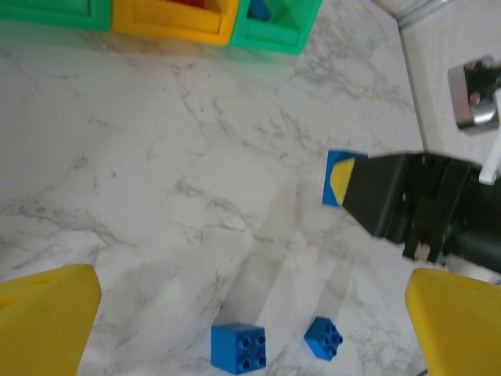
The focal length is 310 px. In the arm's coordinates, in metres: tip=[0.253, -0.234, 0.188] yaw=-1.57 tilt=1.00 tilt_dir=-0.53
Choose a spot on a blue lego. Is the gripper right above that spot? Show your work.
Blue lego: at (237, 344)
Spot straight below the gripper: (105, 279)
Gap right in the picture ≈ 0.096 m
Gap up in the picture ≈ -0.049 m
Picture right, in the arm's axes = (cos(yaw), sin(yaw)) = (cos(-1.57), sin(-1.57)) = (0.001, -1.000)
Picture up, in the arm's axes = (-sin(yaw), cos(yaw)) = (1.000, 0.001)
Move = gap right × picture right + gap up × picture up = 0.096 × (0.001, -1.000) + (-0.049) × (1.000, 0.001) = (-0.049, -0.096) m
Goal = tip + move = (0.253, -0.234) + (-0.049, -0.096) = (0.204, -0.330) m
Length of the move = √((-0.049)² + (-0.096)²) = 0.108 m
Lined up (within 0.02 m)? 0.108 ≥ 0.02, so no
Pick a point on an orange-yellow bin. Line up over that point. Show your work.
Orange-yellow bin: at (166, 19)
Spot straight below the gripper: (105, 279)
Gap right in the picture ≈ 0.009 m
Gap up in the picture ≈ 0.220 m
Picture right, in the arm's axes = (cos(yaw), sin(yaw)) = (cos(-1.57), sin(-1.57)) = (0.001, -1.000)
Picture up, in the arm's axes = (-sin(yaw), cos(yaw)) = (1.000, 0.001)
Move = gap right × picture right + gap up × picture up = 0.009 × (0.001, -1.000) + 0.220 × (1.000, 0.001) = (0.220, -0.009) m
Goal = tip + move = (0.253, -0.234) + (0.220, -0.009) = (0.473, -0.243) m
Length of the move = √(0.220² + (-0.009)²) = 0.220 m
Lined up to begin with (within 0.02 m)? 0.220 ≥ 0.02, so no
